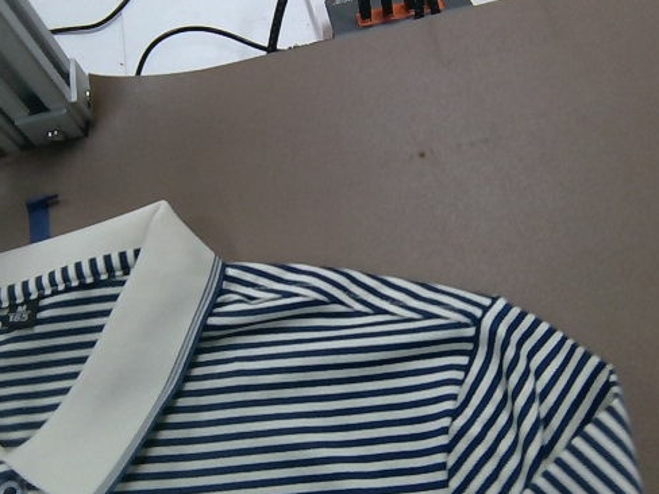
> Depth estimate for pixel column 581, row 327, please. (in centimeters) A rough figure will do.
26
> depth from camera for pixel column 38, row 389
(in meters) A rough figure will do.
0.26
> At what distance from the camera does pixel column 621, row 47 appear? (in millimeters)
308
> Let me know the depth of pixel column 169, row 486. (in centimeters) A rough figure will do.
24
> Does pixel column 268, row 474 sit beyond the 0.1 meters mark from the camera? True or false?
true
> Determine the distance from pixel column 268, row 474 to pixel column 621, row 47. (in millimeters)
256
